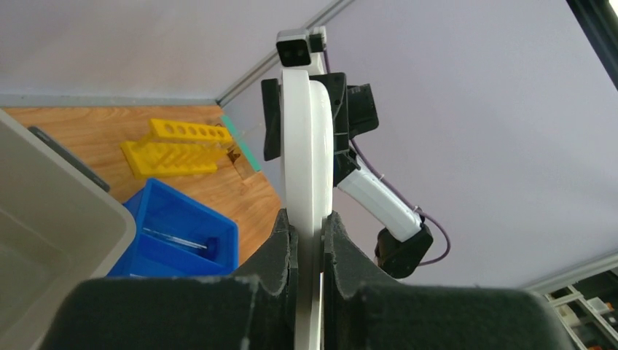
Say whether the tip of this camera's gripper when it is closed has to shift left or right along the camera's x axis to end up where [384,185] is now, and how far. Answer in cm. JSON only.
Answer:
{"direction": "right", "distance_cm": 12.6}

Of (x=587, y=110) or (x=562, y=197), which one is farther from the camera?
(x=562, y=197)

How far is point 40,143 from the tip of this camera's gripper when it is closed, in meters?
0.343

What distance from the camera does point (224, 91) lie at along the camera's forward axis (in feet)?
3.403

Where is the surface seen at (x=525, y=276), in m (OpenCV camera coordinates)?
(0.607, 0.284, 0.896)

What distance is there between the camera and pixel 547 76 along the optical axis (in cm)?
78.7

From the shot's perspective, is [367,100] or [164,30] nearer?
[367,100]

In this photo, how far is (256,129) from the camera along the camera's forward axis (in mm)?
1071

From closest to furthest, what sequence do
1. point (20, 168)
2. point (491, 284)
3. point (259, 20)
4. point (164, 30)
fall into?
1. point (20, 168)
2. point (164, 30)
3. point (259, 20)
4. point (491, 284)

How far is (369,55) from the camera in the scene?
91.9 centimetres

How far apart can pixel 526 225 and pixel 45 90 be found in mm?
1140

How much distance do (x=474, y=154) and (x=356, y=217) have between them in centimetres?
40.4

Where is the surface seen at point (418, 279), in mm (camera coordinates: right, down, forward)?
(336, 328, 1015)

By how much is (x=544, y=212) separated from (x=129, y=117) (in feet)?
3.479

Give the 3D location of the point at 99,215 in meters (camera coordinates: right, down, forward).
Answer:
(-0.250, 0.043, 0.362)

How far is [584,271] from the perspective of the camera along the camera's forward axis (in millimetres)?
807

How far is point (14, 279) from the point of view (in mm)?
368

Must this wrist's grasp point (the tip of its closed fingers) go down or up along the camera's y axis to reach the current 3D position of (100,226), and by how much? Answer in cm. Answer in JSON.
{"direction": "down", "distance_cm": 3.9}

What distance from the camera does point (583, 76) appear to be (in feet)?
2.506

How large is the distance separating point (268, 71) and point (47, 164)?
764 mm

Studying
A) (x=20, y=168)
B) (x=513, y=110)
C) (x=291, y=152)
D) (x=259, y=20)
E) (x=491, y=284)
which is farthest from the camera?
(x=491, y=284)

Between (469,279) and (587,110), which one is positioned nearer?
(587,110)

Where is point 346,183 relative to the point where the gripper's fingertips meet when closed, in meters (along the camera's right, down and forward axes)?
(0.056, -0.008, 0.391)

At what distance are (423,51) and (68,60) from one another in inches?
31.78

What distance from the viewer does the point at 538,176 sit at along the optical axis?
83.7 cm

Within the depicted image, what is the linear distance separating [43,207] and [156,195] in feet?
0.580

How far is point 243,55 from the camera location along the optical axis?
881mm
